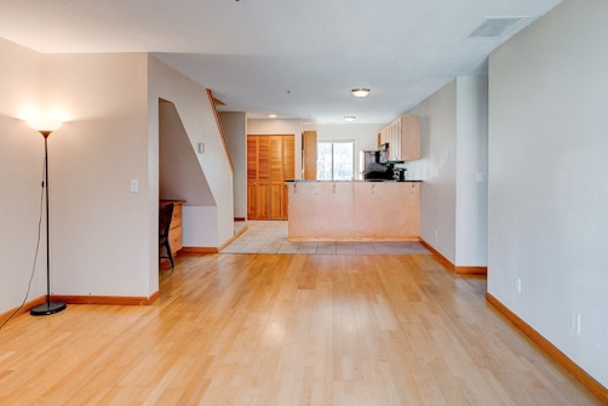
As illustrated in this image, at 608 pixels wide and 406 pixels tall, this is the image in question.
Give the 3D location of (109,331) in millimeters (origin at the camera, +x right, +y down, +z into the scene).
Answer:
(-1624, 1069, 3473)

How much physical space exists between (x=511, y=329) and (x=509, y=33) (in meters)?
2.47

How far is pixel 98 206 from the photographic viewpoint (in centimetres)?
413

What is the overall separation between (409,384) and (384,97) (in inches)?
198

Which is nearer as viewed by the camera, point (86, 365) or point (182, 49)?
point (86, 365)

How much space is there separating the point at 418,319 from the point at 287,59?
2827 millimetres

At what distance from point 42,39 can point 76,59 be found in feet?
1.53

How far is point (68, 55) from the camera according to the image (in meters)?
4.03

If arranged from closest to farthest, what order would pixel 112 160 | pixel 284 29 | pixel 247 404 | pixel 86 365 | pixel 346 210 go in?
pixel 247 404 < pixel 86 365 < pixel 284 29 < pixel 112 160 < pixel 346 210

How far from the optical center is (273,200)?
33.2 ft

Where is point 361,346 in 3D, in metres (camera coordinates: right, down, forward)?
(0.43, 1.07, 3.16)

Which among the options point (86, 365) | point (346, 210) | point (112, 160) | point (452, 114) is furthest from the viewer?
point (346, 210)

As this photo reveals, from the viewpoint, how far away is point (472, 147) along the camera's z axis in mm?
5253

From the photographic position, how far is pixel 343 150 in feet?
37.2

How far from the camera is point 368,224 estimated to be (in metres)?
7.56

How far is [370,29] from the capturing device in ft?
11.1

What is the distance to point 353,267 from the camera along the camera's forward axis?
5713 mm

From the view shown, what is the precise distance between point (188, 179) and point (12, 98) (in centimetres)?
254

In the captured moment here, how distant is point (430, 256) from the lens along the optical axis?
252 inches

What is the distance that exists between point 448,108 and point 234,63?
296cm

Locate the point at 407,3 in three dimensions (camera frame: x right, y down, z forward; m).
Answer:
(0.71, -1.37, 2.86)

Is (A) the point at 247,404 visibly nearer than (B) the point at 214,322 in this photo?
Yes

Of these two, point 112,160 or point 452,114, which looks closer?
point 112,160
